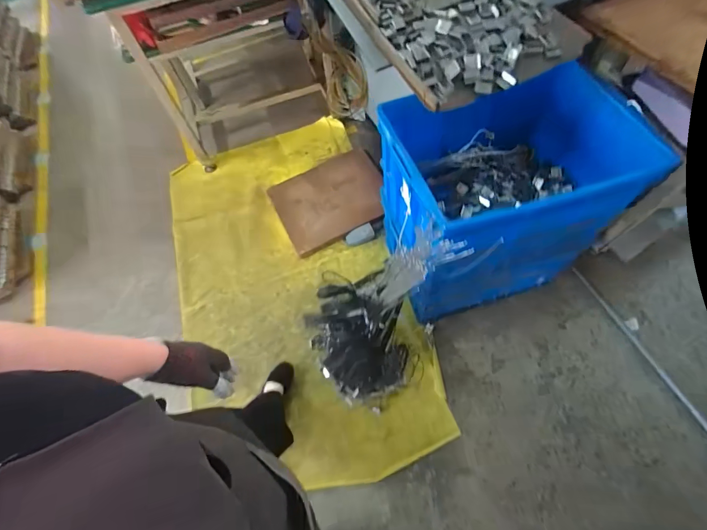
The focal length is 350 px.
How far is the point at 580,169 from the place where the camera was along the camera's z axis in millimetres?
990

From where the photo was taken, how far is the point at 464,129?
106.7 cm

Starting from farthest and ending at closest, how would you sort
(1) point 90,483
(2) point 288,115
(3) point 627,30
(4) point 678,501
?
1. (2) point 288,115
2. (4) point 678,501
3. (3) point 627,30
4. (1) point 90,483

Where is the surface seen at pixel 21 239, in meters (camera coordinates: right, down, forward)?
(-1.572, -0.120, 1.636)

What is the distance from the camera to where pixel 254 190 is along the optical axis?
1.655 m

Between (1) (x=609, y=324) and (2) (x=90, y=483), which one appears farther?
(1) (x=609, y=324)

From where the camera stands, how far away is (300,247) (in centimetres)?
146.7

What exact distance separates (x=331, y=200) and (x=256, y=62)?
1212 mm

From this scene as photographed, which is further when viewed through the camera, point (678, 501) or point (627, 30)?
point (678, 501)

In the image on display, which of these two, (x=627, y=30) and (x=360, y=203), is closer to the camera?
(x=627, y=30)

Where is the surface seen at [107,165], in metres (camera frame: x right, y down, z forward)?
(-1.430, -0.579, 2.012)

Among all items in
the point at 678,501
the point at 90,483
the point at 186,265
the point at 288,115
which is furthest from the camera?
the point at 288,115

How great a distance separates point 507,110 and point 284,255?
0.958 meters

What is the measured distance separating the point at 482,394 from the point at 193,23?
159.0 centimetres

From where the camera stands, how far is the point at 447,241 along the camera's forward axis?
725 millimetres

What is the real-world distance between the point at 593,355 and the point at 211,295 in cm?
145.6

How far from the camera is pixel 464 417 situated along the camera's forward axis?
44.23 inches

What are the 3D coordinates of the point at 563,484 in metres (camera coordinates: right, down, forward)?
(0.627, 0.658, 1.040)

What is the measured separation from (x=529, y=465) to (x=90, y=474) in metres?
1.234

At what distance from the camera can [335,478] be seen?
1.074m

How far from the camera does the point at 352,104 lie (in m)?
1.621

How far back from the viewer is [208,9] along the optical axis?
118.7 centimetres

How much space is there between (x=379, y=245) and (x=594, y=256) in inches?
33.26
